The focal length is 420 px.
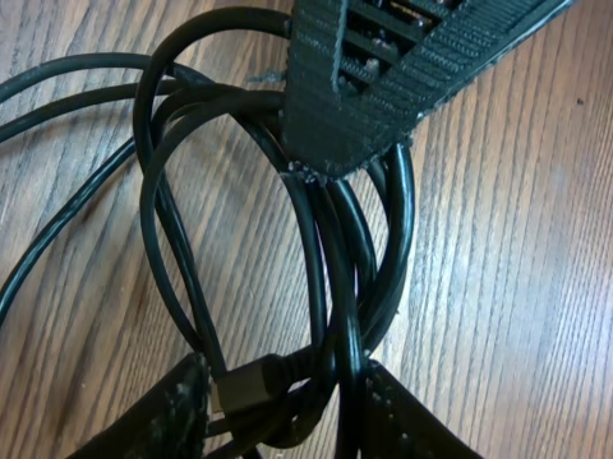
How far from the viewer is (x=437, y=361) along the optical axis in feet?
0.720

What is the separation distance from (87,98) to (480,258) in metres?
0.202

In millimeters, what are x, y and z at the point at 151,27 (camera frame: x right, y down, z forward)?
(-63, -82, 165)

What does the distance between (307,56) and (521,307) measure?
0.216 meters

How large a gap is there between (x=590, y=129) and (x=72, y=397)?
30.3cm

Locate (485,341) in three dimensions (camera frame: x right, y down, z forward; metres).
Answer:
(0.098, 0.061, 0.230)

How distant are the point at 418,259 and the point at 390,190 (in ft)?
0.452

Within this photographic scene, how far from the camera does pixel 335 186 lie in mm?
87

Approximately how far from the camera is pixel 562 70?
0.242 m

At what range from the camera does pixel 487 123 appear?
225 millimetres

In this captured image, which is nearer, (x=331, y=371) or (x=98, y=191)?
(x=331, y=371)

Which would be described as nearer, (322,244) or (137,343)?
(322,244)

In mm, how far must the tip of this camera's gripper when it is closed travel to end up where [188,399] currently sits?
26

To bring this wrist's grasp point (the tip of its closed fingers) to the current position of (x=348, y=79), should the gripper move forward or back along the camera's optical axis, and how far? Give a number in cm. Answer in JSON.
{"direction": "back", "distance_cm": 1.9}

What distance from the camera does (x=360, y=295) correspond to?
0.093 m

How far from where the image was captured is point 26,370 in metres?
0.153

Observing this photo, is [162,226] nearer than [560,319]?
Yes

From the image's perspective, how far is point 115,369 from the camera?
164 millimetres

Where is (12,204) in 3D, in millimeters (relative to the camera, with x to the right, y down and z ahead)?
(-111, -9, 150)

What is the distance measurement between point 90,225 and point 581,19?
285 millimetres

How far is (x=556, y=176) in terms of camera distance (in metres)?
0.243

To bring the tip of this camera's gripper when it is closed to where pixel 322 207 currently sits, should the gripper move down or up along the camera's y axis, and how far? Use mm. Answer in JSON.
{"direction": "up", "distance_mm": 39}

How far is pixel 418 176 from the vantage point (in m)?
0.211

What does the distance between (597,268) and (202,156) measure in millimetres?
241

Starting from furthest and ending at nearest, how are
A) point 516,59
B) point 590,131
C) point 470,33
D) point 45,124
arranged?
1. point 590,131
2. point 516,59
3. point 45,124
4. point 470,33

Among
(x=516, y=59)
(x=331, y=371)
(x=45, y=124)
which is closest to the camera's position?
(x=331, y=371)

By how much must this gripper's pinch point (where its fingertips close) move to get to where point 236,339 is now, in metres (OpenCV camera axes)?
(-0.025, 0.015, 0.086)
